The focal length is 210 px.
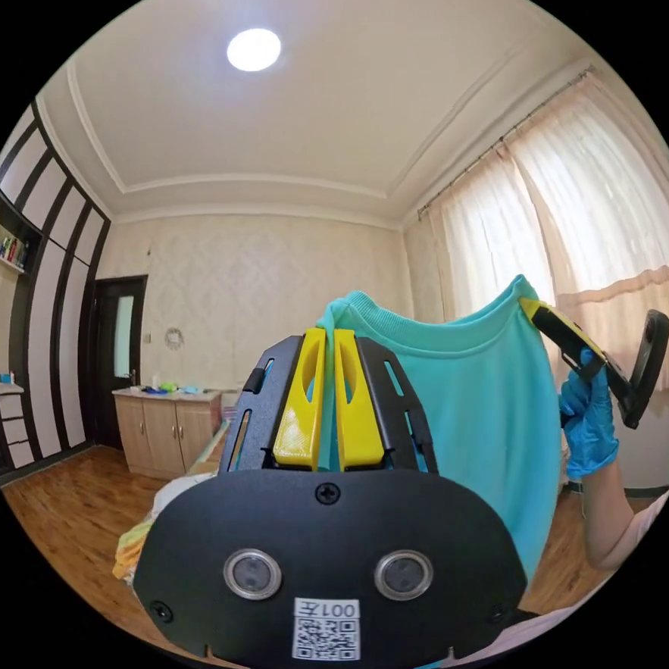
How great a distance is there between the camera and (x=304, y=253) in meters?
2.954

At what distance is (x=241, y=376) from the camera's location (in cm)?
251.8

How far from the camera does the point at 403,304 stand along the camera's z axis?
3.348 meters

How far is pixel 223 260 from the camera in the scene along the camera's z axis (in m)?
2.595

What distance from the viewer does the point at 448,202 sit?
244.1cm

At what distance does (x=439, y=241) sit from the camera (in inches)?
107.88

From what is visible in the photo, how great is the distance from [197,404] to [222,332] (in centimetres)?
96.4

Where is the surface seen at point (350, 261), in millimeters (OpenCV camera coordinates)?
(244, -1116, 3154)

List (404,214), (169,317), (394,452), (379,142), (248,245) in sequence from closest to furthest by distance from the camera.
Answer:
(394,452) < (379,142) < (169,317) < (248,245) < (404,214)

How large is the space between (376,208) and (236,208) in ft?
7.357

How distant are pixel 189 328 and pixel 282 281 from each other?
140.0 centimetres

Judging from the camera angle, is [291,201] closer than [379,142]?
No

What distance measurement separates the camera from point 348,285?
309.1 cm

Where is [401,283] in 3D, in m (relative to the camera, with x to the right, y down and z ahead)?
(1.126, -0.846, 3.395)

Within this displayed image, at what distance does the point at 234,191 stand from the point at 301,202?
1034 millimetres

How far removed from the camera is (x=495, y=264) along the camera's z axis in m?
1.962

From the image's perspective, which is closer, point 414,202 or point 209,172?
point 209,172

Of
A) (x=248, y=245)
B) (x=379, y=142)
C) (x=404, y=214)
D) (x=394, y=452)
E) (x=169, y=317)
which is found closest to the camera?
(x=394, y=452)

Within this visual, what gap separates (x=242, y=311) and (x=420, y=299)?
2656mm

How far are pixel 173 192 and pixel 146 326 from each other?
192.7 cm

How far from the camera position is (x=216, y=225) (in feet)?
8.534

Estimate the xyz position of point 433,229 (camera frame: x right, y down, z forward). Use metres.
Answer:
(1.519, -1.605, 2.822)

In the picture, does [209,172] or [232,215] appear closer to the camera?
[209,172]
